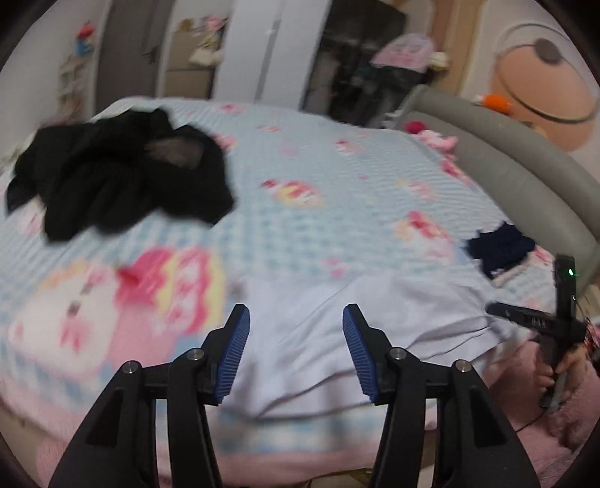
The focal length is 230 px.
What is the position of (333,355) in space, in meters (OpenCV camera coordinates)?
(0.036, 0.097, 0.196)

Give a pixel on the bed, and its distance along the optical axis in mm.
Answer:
[338, 180], 587 mm

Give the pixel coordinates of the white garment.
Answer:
(325, 338)

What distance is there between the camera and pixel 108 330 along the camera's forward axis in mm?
128

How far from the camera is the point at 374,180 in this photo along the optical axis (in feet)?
2.208

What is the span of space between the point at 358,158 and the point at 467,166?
2.030 feet

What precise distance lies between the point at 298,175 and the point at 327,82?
180.0 cm

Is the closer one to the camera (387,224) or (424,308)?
(424,308)

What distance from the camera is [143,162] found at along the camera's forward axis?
271mm

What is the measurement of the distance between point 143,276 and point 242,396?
162 mm

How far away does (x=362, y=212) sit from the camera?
47.5cm

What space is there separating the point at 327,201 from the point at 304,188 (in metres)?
0.060

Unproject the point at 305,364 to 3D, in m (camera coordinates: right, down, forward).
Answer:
(0.010, 0.102, 0.188)

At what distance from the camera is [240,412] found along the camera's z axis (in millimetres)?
148

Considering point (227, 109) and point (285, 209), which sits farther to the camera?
point (227, 109)

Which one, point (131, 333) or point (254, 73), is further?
point (254, 73)

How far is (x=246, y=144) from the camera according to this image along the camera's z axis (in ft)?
2.150

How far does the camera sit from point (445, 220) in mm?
608

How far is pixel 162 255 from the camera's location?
24.2 centimetres
